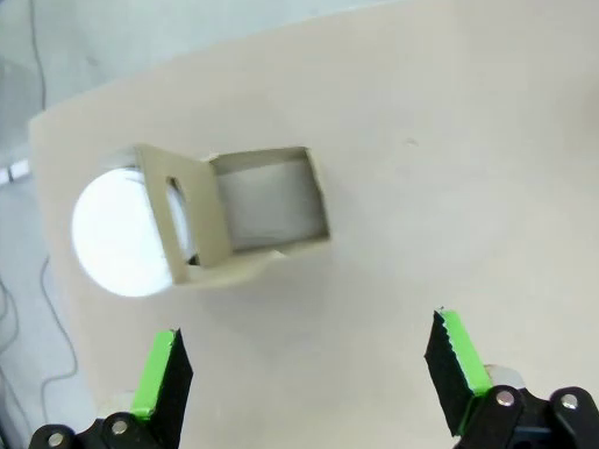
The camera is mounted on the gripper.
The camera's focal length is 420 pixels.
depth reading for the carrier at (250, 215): 44.8 cm
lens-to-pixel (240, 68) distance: 44.9 cm
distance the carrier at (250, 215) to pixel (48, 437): 37.2 cm
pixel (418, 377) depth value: 43.3 cm
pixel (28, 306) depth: 143.9 cm
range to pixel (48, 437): 8.1 cm
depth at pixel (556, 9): 41.2 cm
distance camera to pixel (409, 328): 43.3 cm
